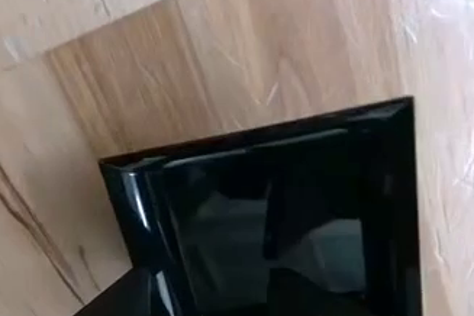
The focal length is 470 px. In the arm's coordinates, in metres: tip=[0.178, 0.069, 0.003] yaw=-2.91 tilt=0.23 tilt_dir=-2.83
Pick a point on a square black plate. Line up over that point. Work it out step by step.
Square black plate: pixel (280, 234)
Spot straight below the gripper: (198, 263)
Offset right in the image ≈ 0.020 m
Offset up in the image ≈ 0.008 m
Image right, in the arm's axes = (cos(yaw), sin(yaw)) = (cos(-2.91), sin(-2.91)) = (-0.973, -0.230)
Image up, in the arm's axes = (-sin(yaw), cos(yaw)) = (0.230, -0.973)
Move = offset right * image right + offset up * image up = 0.020 * (-0.973, -0.230) + 0.008 * (0.230, -0.973) = (-0.018, -0.012) m
Target = tip + move = (0.178, 0.069) + (-0.018, -0.012) = (0.160, 0.057) m
Length of the move = sqrt((-0.018)^2 + (-0.012)^2) = 0.022 m
Lined up before the move (within 0.02 m)? 0.022 >= 0.02, so no
